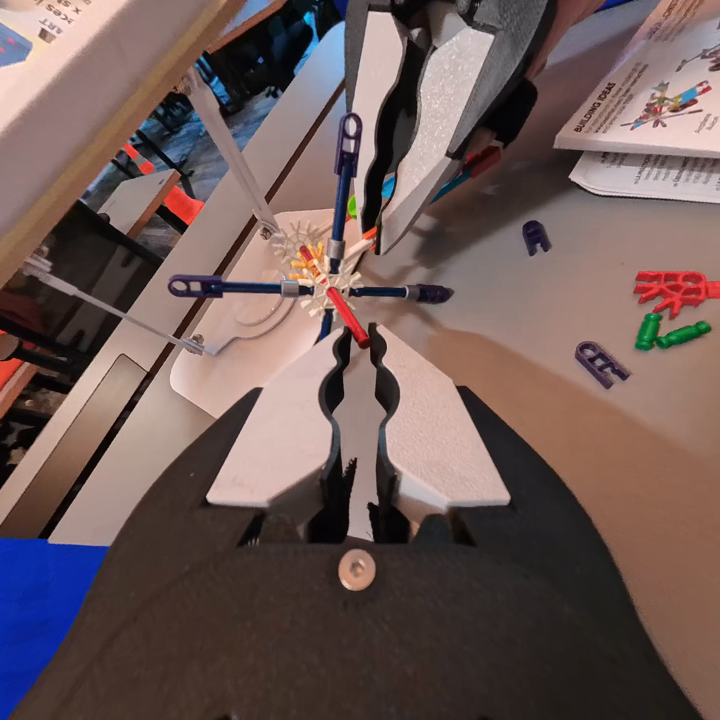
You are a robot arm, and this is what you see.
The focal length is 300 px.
Distance of the red connector @ [678, 292] from the lens in m? Tell me briefly.
=> It's 0.143 metres away.
Find the depth of the white snowflake hub @ [331, 290]. (in m) Tell me briefly.
=> Its depth is about 0.164 metres.
Estimate the distance between the camera and point [34, 668]. (in m) Tell me briefly.
=> Its depth is about 0.143 metres.
